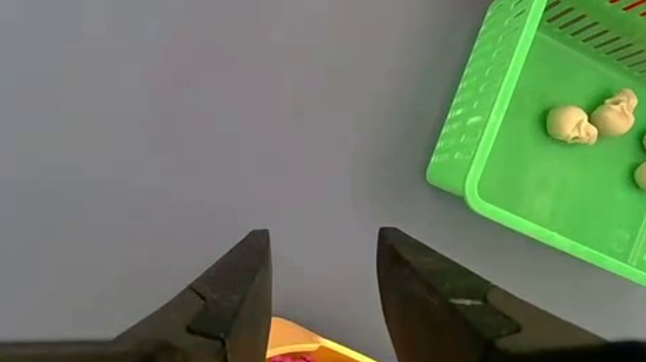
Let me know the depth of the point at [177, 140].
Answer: 17.8 centimetres from the camera.
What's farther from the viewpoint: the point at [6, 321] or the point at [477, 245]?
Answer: The point at [477, 245] is farther.
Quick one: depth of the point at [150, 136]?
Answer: Estimated at 17.5 centimetres.
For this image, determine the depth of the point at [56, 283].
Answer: It's about 16.6 centimetres away.
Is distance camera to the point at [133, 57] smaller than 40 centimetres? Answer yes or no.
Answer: yes
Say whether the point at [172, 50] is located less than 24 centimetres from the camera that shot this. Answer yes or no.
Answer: yes
